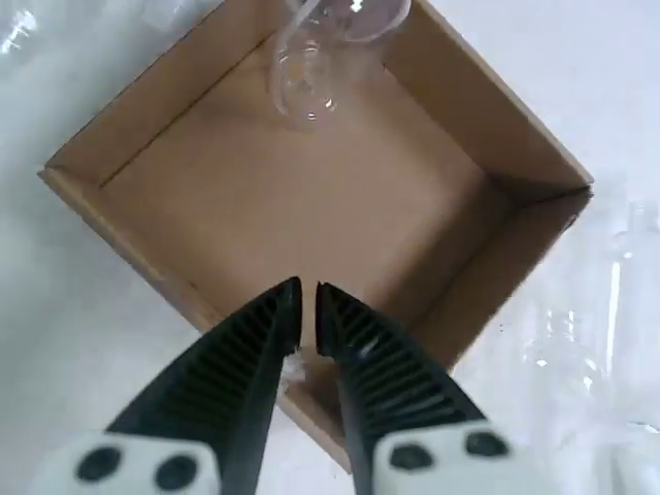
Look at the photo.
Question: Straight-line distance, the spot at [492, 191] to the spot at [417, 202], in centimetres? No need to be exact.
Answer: ~5 cm.

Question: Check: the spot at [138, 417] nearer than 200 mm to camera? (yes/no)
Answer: Yes.

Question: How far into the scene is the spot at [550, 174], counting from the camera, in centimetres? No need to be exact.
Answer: ~24 cm.

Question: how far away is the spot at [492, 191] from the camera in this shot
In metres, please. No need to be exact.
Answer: ~0.27 m.

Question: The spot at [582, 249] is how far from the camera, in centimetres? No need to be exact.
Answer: ~27 cm.

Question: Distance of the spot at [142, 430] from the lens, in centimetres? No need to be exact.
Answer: ~8 cm.

